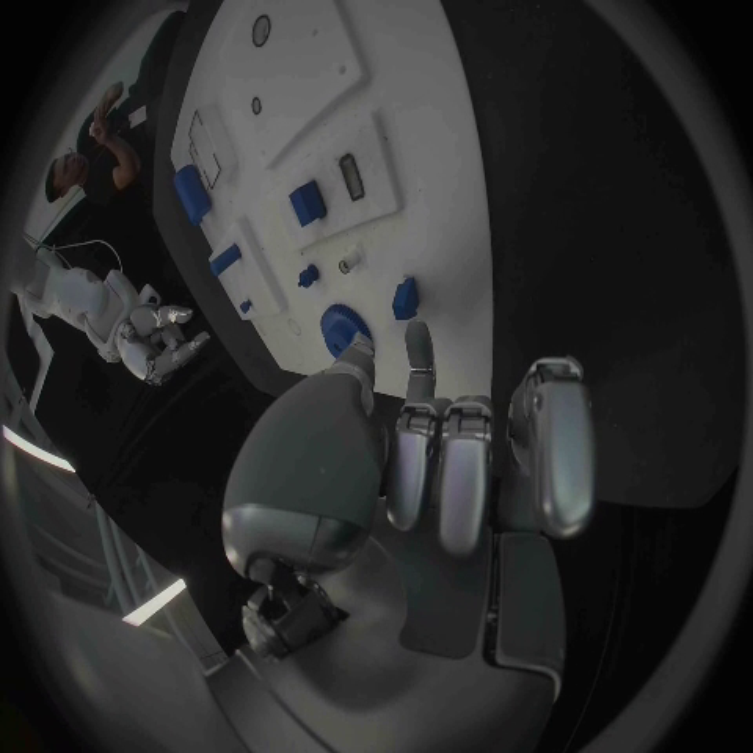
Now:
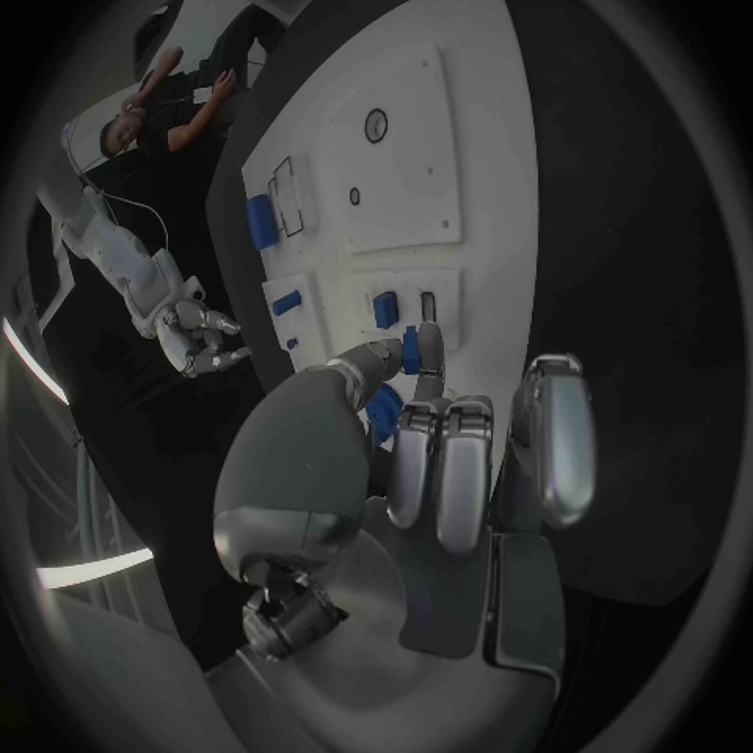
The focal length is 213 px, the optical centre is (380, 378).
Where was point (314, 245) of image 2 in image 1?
[239, 186]
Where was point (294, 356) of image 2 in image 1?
[254, 321]
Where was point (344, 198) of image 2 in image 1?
[248, 115]
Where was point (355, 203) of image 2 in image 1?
[257, 112]
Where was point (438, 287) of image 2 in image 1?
[354, 143]
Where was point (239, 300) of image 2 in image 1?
[201, 294]
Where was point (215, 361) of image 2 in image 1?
[175, 357]
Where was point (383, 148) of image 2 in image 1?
[270, 43]
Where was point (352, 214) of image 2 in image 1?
[258, 125]
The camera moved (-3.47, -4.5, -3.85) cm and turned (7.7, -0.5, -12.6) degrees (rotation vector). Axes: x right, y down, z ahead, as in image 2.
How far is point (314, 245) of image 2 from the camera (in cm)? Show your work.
Match in image 1: (239, 186)
Lens distortion: too large to triangulate
Depth by eye: about 22.3 cm
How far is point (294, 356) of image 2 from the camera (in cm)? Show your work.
Match in image 1: (254, 321)
Lens distortion: too large to triangulate
Depth by eye: about 39.1 cm
